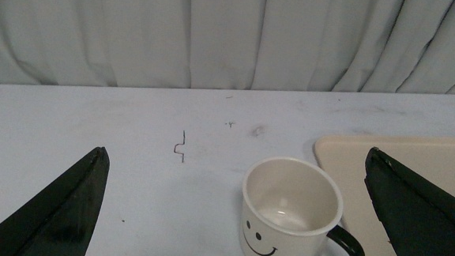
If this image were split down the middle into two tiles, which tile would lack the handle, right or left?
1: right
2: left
2
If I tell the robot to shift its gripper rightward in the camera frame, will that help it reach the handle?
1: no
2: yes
2
